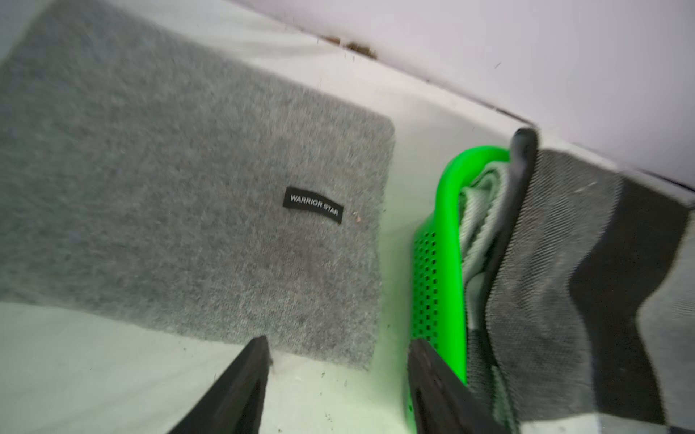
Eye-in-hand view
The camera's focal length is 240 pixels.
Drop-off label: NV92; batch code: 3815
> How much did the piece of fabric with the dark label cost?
I can't tell from the photo.
> dist the spot at pixel x=490, y=88 to the point seen at x=189, y=179? Measure in inches. Roughly is fine.
16 inches
> What depth does the camera see the spot at pixel x=500, y=348 at? Measure in inches. Roughly is fine.
6 inches
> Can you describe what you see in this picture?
A grey piece of fabric with a dark label lies on a white surface, next to a bright green basket holding grey and dark striped cloth, with two black gripper fingers at the bottom edge.
> Compared to the spot at pixel x=84, y=207, how much farther from the lens is the spot at pixel x=490, y=88? Measure in inches. Roughly is fine.
7 inches
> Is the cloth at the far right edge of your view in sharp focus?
No, it's blurry.
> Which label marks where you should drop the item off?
NV92
